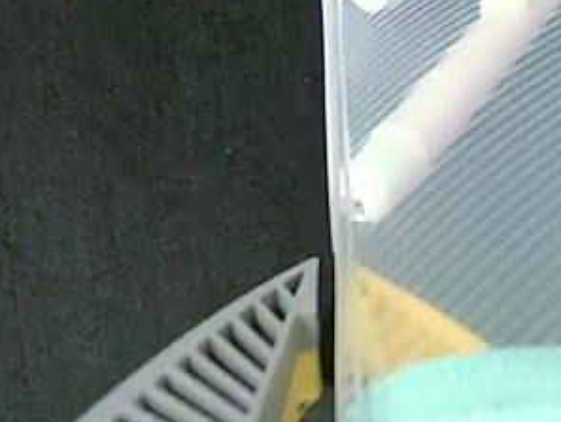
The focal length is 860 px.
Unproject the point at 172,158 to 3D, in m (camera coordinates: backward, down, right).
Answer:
(-0.280, -0.017, -0.034)

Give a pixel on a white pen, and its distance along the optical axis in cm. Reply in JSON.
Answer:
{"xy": [452, 86], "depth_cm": 21.6}

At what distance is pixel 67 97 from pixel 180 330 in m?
0.084

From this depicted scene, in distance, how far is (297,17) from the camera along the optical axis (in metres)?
0.265

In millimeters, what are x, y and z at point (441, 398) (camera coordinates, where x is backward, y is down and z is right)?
(-92, 20, 17)

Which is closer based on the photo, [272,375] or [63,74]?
[272,375]

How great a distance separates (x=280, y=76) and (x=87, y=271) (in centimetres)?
9.1

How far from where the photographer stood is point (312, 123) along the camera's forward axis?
27.0cm

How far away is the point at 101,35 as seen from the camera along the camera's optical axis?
27.7cm

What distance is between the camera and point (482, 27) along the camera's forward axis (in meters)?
0.225

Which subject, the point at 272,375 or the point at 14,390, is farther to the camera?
the point at 14,390

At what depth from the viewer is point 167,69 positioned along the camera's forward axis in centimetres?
27.5

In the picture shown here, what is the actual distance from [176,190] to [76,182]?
0.033 metres

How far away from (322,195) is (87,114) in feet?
0.260

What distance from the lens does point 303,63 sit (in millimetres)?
267

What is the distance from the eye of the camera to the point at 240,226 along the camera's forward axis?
0.919ft

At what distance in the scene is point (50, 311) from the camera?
29.7 cm
